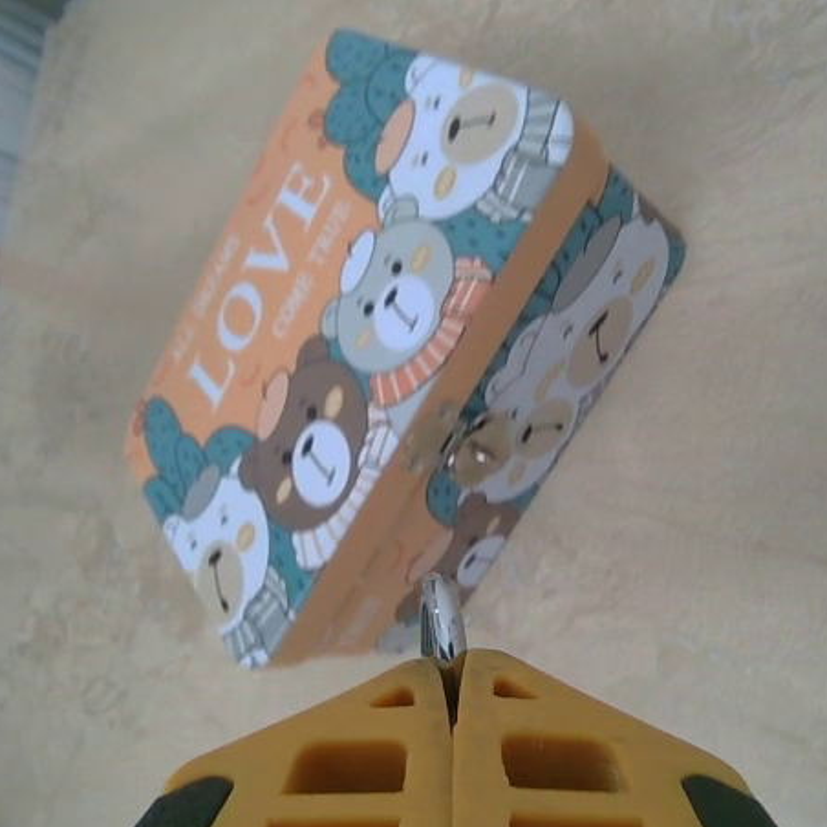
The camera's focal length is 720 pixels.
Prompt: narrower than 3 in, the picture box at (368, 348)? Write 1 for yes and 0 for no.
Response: 0

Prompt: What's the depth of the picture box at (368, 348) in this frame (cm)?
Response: 19.4 cm

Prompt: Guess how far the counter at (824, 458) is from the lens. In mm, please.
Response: 184 mm

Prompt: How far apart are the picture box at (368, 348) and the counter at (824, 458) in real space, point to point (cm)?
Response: 12.3 cm

